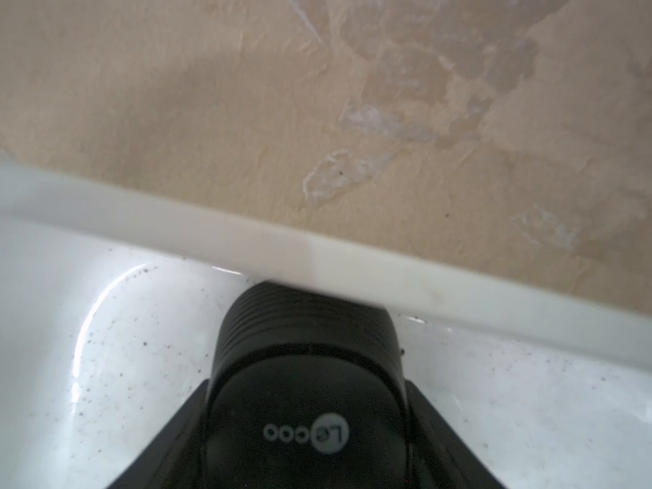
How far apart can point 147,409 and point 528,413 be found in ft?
0.462

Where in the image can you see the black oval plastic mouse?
(302, 339)

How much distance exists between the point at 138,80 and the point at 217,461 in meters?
0.117

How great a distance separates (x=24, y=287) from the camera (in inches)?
3.76

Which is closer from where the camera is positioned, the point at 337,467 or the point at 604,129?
the point at 337,467

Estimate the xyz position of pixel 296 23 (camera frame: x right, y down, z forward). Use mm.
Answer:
(-11, -73, 97)

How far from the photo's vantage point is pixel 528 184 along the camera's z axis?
104 millimetres

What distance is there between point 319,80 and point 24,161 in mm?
112

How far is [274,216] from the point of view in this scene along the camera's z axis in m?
0.099

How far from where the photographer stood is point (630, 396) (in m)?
0.108

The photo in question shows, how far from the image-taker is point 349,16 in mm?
97

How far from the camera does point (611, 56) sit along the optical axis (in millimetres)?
103

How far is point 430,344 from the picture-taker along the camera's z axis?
102 mm

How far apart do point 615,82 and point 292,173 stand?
0.388 feet

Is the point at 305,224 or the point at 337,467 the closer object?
the point at 337,467

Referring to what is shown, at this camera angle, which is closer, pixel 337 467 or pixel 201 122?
pixel 337 467

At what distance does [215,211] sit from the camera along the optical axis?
0.322 feet

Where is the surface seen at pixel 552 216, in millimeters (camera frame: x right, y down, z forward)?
(81, -10, 105)
